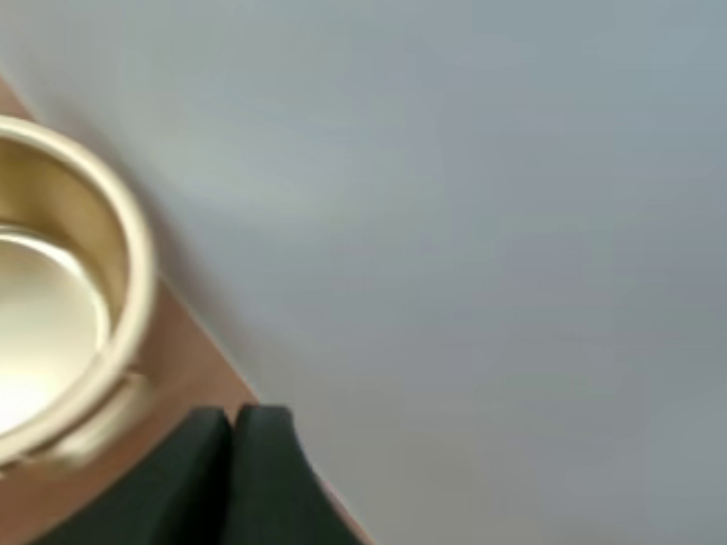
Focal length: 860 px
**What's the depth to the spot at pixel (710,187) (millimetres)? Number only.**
152

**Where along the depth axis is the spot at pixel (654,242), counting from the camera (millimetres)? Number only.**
170

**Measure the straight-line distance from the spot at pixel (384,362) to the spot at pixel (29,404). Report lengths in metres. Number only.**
0.19

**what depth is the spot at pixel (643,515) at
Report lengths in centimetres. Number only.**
22

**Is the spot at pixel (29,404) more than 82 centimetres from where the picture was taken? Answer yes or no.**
no

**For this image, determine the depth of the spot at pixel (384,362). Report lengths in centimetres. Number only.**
29

